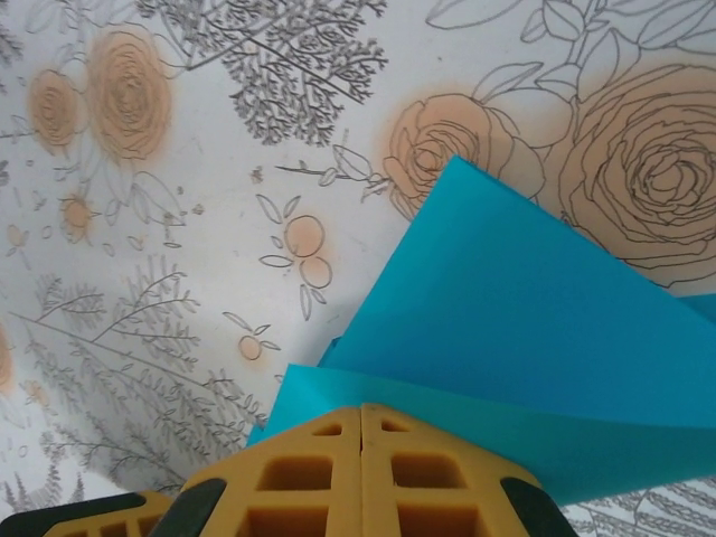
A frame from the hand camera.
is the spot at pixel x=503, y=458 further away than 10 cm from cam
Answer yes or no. no
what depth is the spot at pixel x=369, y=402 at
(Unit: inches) 3.5 in
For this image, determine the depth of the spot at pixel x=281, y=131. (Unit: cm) 11.5 cm
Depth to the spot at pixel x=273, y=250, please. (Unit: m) 0.124 m
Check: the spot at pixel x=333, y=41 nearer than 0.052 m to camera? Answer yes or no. no
